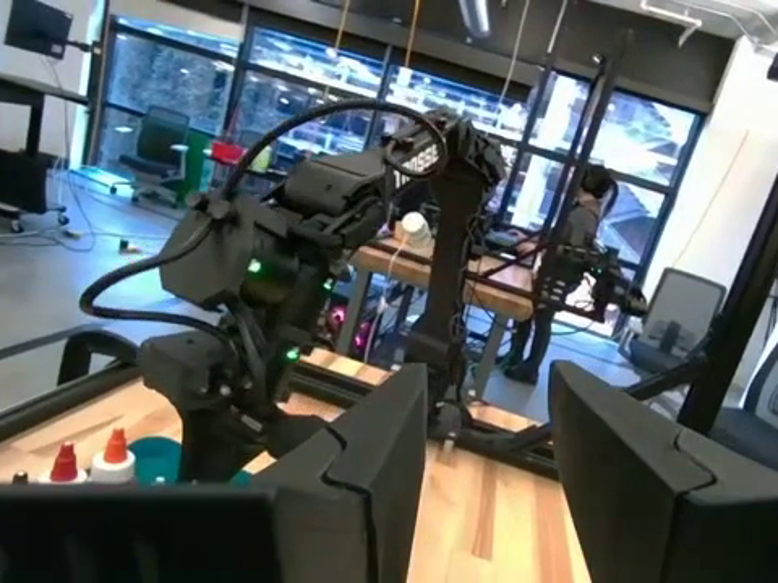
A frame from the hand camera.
### if the hand moves 30 cm straight ahead, does it still fall short of the small bottle near (114, 460)
no

### Which side would I find the small bottle near (114, 460) on relative to my fingers, left or right?
left

